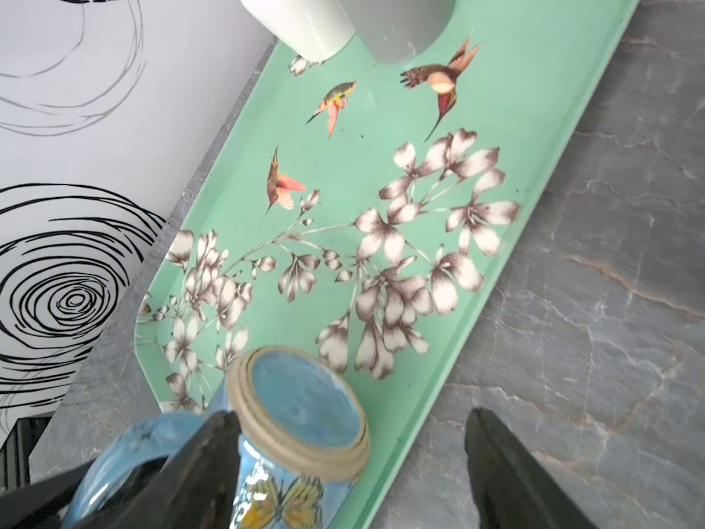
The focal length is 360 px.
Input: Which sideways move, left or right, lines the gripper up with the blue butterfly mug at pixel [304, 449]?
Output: left
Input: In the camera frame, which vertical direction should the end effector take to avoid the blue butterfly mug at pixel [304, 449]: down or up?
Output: up
